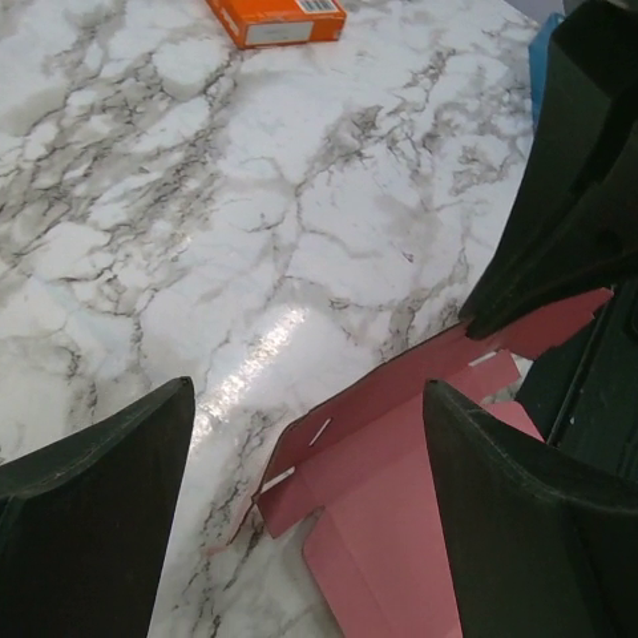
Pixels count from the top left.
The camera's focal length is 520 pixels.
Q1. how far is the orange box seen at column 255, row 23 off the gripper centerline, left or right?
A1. 5.0 centimetres left

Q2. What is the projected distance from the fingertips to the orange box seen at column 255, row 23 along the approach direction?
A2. ~35.5 centimetres

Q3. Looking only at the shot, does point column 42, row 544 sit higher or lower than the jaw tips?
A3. lower

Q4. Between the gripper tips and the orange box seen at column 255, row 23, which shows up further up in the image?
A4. the orange box seen at column 255, row 23

